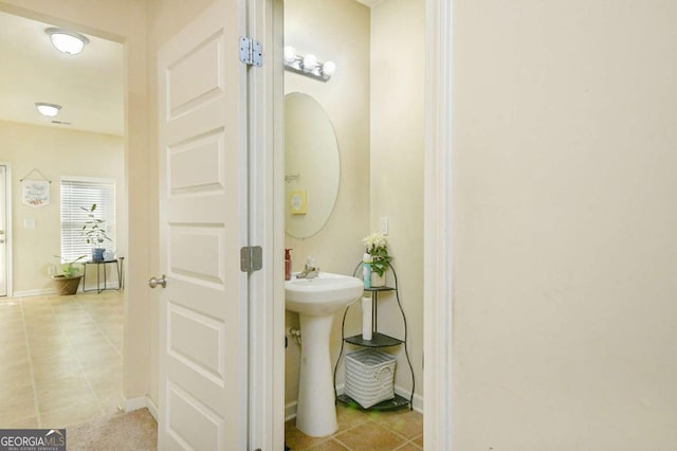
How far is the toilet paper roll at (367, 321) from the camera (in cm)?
255.3
